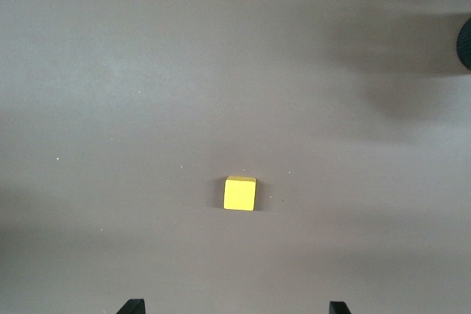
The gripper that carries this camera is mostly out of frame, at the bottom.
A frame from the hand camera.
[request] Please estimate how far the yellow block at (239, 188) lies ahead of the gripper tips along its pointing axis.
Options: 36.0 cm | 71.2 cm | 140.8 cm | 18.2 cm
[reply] 36.0 cm
